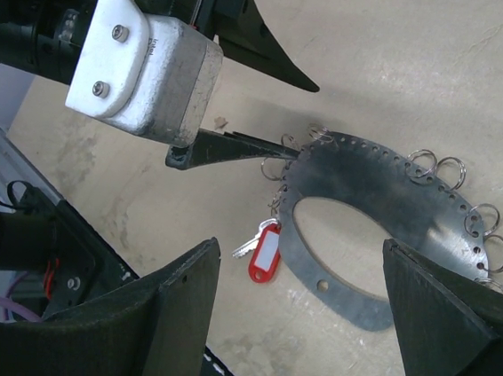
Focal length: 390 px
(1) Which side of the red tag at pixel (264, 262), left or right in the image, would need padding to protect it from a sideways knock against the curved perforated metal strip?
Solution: right
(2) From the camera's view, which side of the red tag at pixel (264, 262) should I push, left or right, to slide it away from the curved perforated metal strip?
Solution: right
